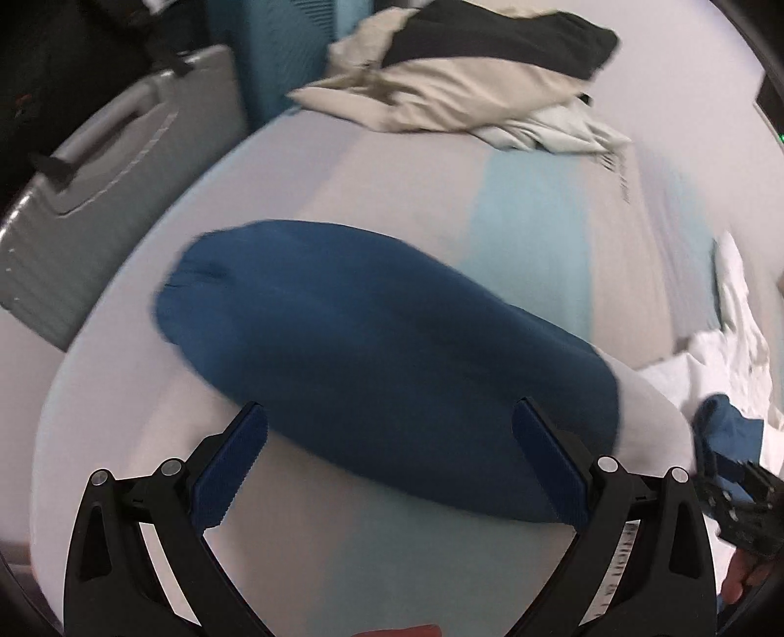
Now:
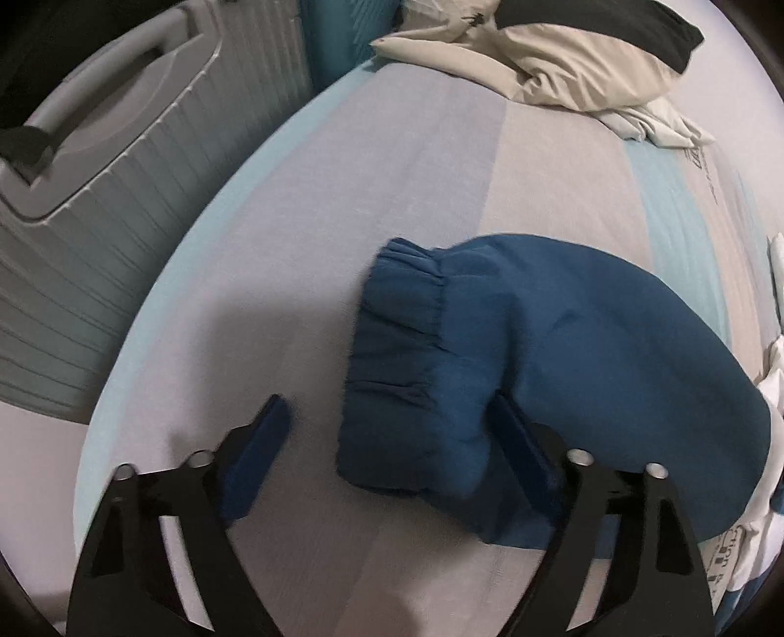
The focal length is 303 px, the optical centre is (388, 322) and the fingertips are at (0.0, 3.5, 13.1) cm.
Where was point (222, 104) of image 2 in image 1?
[177, 148]
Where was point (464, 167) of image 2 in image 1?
[298, 188]
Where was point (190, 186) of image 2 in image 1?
[152, 205]
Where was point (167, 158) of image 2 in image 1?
[140, 186]
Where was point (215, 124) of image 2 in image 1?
[173, 162]
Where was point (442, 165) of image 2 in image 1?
[284, 188]
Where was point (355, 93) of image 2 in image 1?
[260, 137]
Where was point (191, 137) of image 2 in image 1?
[156, 172]
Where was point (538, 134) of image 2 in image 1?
[381, 157]
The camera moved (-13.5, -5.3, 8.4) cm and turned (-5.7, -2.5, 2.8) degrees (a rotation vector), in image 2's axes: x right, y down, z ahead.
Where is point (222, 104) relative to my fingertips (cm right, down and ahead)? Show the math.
In image 1: (177, 148)
Lens distortion: too large to triangulate
Estimated depth ≈ 17.3 cm
Right of the camera ≈ -13.9 cm
Down from the camera ≈ -18.2 cm
Offset = (right, down, depth) − fingertips = (-13.9, -18.2, 17.3) − (0.0, 3.5, 13.1) = (-13.9, -21.7, 4.2) cm
Would closing now pinch that exact spot? no
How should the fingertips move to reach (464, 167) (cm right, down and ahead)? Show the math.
In image 1: (298, 188)
Lens distortion: too large to triangulate
Estimated depth ≈ 17.9 cm
Right of the camera ≈ 5.0 cm
Down from the camera ≈ -10.4 cm
Offset = (right, down, depth) − fingertips = (5.0, -10.4, 17.9) − (0.0, 3.5, 13.1) = (5.0, -13.9, 4.8) cm
Would closing now pinch that exact spot? no
